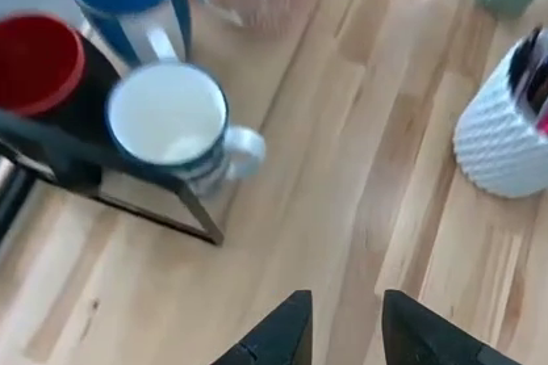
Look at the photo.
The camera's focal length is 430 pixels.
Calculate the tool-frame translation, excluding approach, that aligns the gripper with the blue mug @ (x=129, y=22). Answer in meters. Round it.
Aligning the claw with the blue mug @ (x=129, y=22) in the gripper frame takes 0.15 m left and 0.10 m up.
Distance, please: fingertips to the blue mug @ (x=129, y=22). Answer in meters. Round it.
Estimated at 0.32 m.
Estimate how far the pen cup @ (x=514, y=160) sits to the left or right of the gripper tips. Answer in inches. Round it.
I'd say 7 in right.
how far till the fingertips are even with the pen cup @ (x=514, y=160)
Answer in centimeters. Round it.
Still 29 cm.
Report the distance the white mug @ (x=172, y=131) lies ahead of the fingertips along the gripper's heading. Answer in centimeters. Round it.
21 cm from the fingertips.
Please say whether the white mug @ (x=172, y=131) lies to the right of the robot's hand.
no
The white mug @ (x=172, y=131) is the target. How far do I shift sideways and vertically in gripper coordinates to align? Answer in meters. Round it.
The gripper should go 0.11 m left and 0.02 m up.
